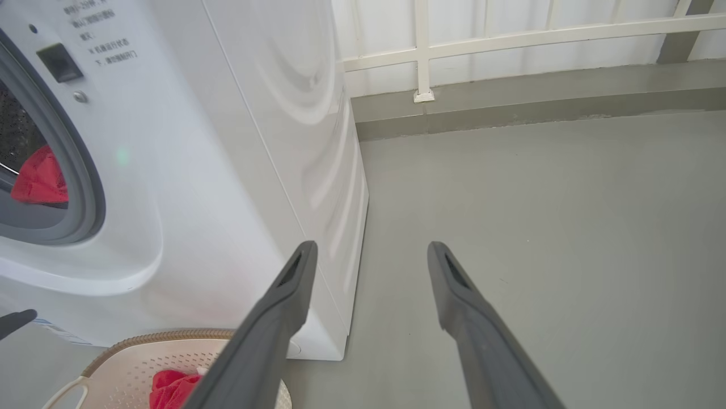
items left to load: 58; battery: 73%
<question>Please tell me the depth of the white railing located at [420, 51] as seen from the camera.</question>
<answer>The camera is 89 cm from the white railing located at [420, 51].</answer>
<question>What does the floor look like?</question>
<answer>Smooth, plain grey floor.</answer>
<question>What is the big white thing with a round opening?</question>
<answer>It is a front-loading laundry machine.</answer>
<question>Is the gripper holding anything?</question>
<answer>No, it's empty.</answer>
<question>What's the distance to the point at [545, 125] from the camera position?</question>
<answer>Close to 86 cm.</answer>
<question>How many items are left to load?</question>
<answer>58 items</answer>
